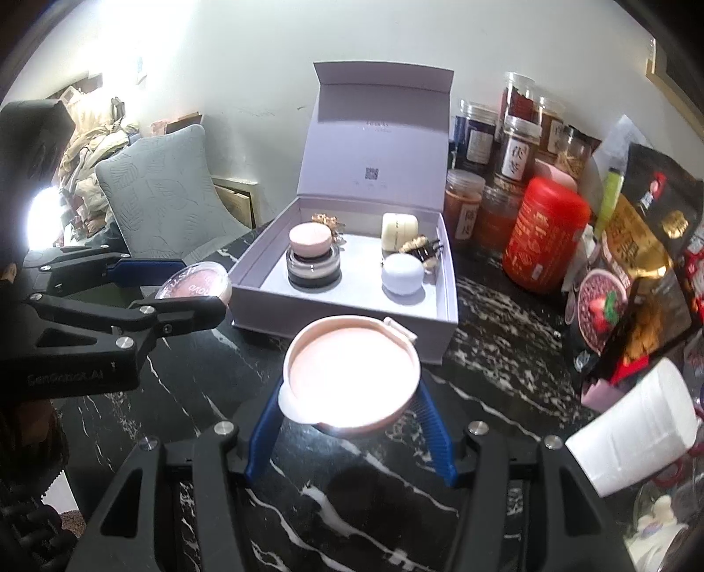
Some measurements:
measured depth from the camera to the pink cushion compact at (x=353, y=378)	110 mm
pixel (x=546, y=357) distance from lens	253 mm
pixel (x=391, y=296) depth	315 mm
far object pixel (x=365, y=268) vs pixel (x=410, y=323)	pixel (x=365, y=268)
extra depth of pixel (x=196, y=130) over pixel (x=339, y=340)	590 mm
